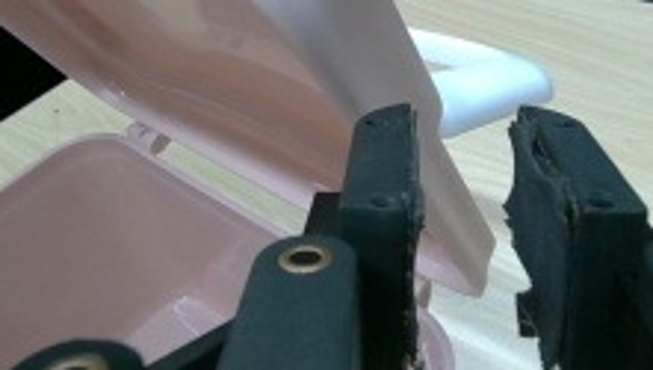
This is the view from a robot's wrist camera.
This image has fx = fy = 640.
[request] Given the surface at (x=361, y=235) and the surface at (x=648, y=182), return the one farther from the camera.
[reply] surface at (x=648, y=182)
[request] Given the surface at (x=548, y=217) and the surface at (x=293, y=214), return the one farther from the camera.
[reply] surface at (x=293, y=214)
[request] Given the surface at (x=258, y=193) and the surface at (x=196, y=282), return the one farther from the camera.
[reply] surface at (x=258, y=193)
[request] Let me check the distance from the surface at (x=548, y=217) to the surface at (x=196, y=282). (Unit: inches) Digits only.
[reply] 12.7
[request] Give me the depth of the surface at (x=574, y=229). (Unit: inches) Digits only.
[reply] 2.9
